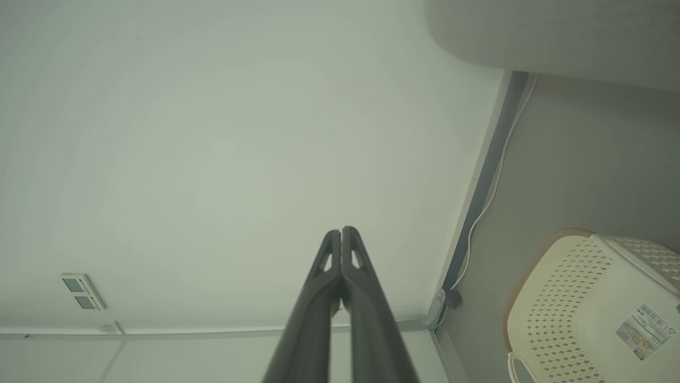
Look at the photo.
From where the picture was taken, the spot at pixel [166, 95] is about 583 mm away.
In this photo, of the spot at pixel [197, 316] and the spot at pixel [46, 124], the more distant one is the spot at pixel [197, 316].
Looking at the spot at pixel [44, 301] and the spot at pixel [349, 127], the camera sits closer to the spot at pixel [349, 127].
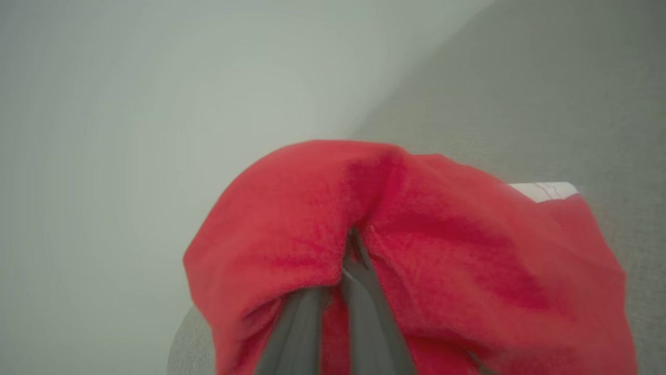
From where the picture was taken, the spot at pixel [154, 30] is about 317 mm away.
